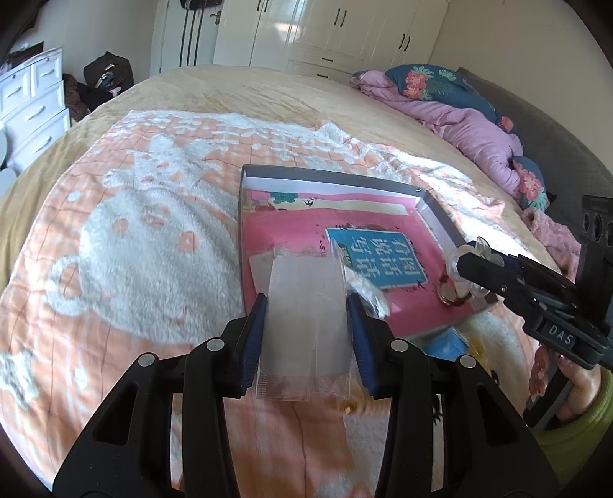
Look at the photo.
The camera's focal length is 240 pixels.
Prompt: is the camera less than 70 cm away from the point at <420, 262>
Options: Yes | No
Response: Yes

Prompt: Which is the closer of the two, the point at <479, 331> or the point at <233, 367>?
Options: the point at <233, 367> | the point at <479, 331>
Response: the point at <233, 367>

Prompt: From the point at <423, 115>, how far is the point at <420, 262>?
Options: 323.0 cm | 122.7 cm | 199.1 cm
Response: 122.7 cm

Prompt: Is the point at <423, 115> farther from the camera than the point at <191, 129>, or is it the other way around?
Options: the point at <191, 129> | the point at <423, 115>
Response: the point at <423, 115>

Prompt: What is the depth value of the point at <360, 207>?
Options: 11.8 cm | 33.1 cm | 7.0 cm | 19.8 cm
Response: 33.1 cm

